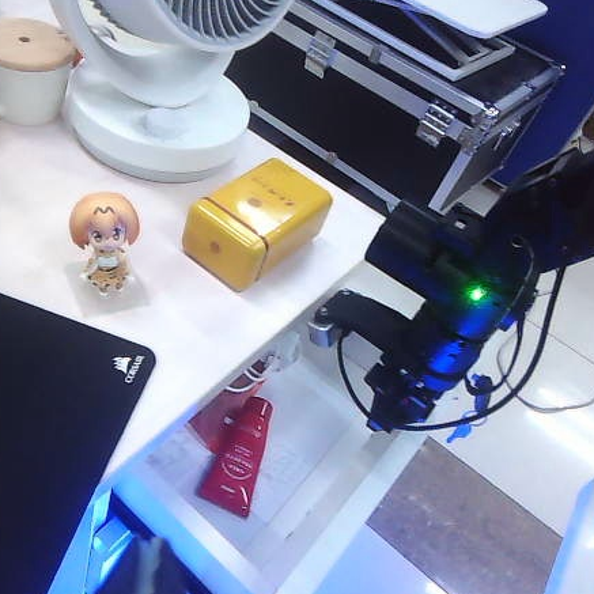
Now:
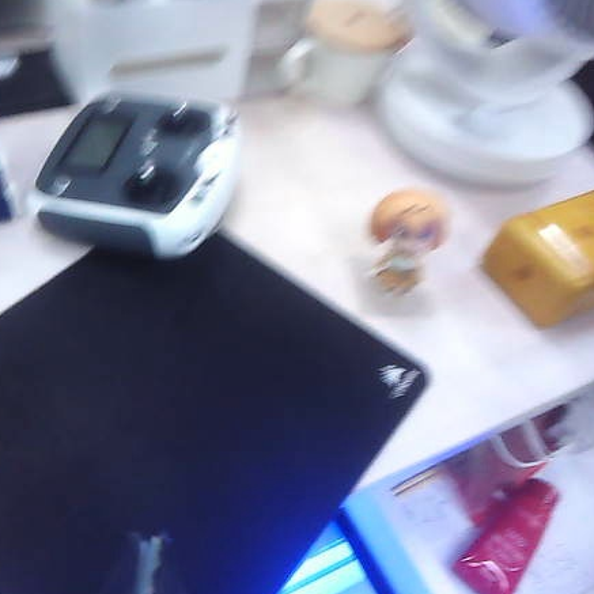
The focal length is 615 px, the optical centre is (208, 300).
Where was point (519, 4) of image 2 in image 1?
[150, 18]
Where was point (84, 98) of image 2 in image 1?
out of view
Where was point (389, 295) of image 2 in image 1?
[106, 293]
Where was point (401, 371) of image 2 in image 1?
[128, 360]
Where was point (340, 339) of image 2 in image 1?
[68, 344]
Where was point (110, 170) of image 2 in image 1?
out of view
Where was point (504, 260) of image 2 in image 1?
[197, 240]
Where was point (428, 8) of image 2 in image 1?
[83, 27]
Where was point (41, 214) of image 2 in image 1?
out of view
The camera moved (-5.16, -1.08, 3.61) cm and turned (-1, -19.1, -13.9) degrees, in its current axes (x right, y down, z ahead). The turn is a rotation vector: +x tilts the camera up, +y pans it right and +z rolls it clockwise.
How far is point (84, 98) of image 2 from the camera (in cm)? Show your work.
In image 1: out of view, so can't triangulate
Depth by eye ≈ 59.1 cm
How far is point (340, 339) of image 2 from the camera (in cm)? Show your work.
In image 1: (68, 344)
Lens distortion: small
Without the rotation = (68, 344) rotated by (1, 19.1, 13.9) degrees = (269, 323)
Shift in x = 269 - 340 = -71 px
Pixels from centre = 269 - 208 = 61 px
Depth = (focal length × move right - pixels from centre × move ahead) / shift = (615 × (-5.16) - 61 × 3.61) / (-71) = (-3173.4 - 220.21) / (-71) = -3393.61 / (-71) = 47.8 cm
